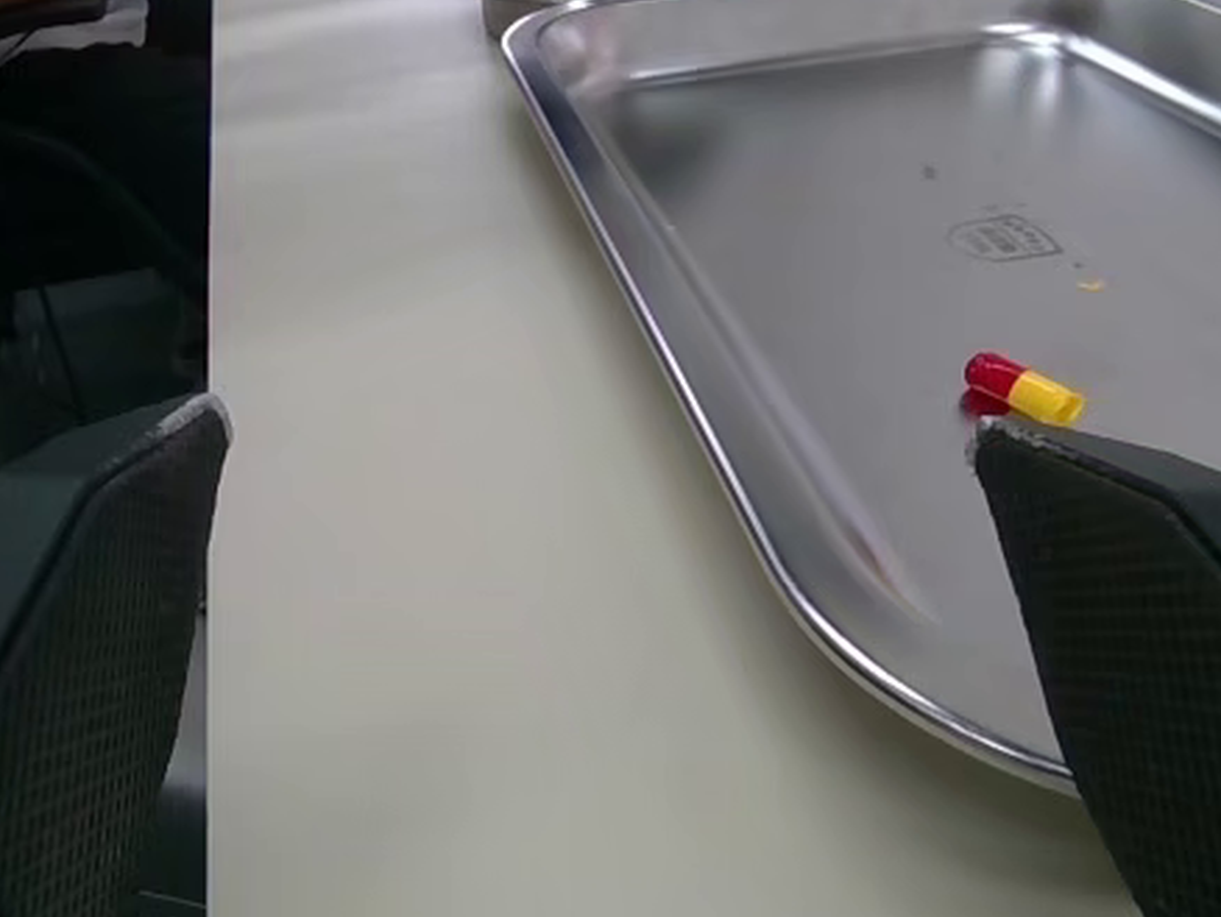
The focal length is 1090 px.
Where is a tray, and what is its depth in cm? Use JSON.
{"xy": [1116, 176], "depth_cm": 28.3}
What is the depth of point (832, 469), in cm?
19.7
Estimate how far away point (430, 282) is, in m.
0.271
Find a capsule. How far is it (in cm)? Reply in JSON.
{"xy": [1049, 399], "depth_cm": 20.1}
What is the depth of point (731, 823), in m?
0.143
